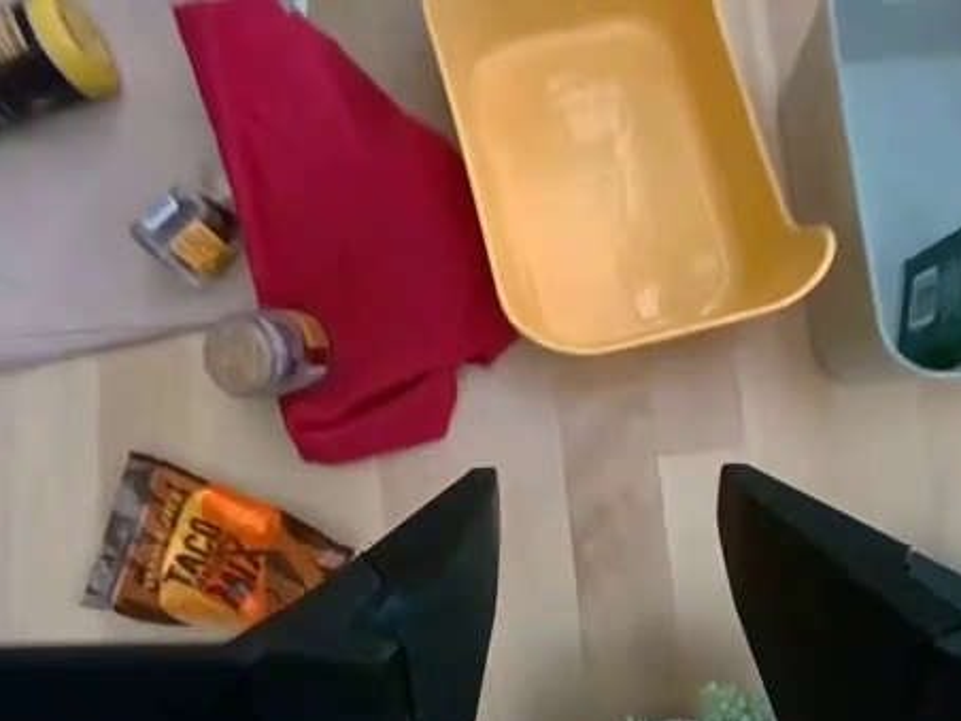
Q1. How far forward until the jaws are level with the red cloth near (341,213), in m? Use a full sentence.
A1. The approach depth from the fingertips to the red cloth near (341,213) is about 0.234 metres.

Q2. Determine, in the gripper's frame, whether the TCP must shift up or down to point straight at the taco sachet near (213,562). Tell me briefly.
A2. Move down.

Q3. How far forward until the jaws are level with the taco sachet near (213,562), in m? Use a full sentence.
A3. The approach depth from the fingertips to the taco sachet near (213,562) is about 0.181 metres.

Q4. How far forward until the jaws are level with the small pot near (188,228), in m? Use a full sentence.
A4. The approach depth from the fingertips to the small pot near (188,228) is about 0.233 metres.

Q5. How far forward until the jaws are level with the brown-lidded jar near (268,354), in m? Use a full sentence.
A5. The approach depth from the fingertips to the brown-lidded jar near (268,354) is about 0.186 metres.

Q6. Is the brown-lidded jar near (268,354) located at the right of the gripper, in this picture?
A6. No

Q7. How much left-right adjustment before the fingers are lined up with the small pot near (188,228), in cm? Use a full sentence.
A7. I need to move sideways to line up with the small pot near (188,228), and the move is 17.7 centimetres to the left.

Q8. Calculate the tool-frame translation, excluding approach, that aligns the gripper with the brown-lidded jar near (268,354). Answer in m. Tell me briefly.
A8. Go 0.128 metres to the left and 0.039 metres down.

